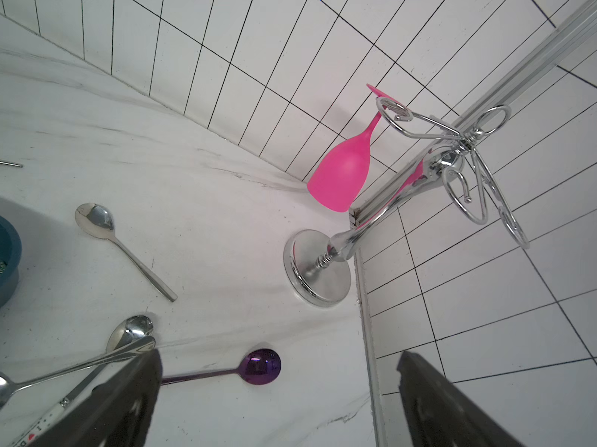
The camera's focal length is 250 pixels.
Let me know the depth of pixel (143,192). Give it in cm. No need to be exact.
About 38cm
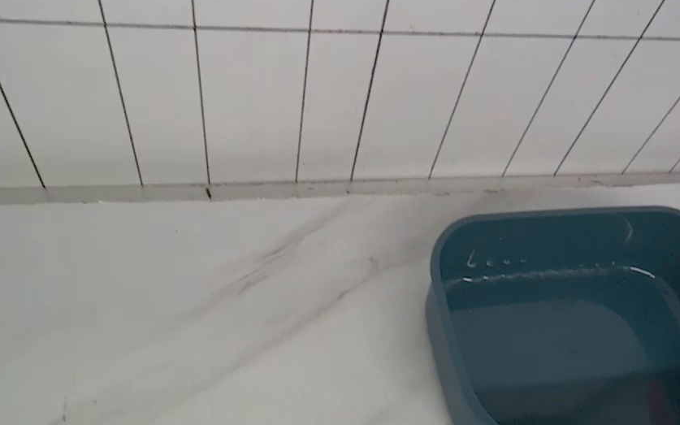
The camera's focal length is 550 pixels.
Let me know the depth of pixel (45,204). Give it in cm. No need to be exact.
About 42cm
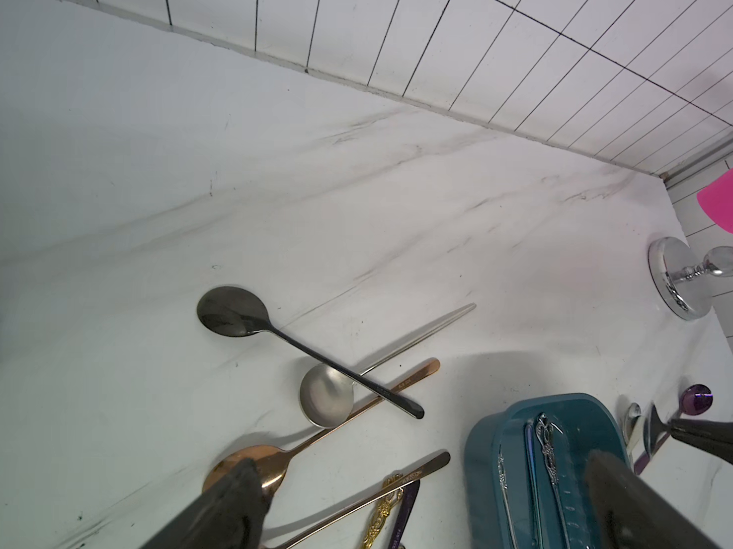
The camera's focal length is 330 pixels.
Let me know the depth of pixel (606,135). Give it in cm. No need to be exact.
About 54cm
